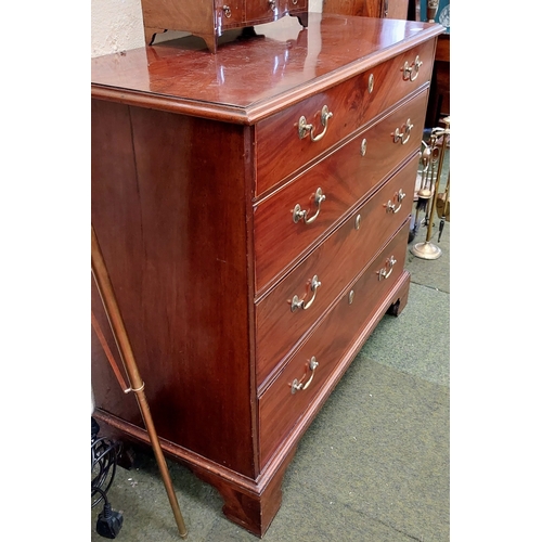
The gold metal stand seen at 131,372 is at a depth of 1.88 m.
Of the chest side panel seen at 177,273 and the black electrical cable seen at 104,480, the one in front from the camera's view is the chest side panel.
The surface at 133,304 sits 2.04 m from the camera.
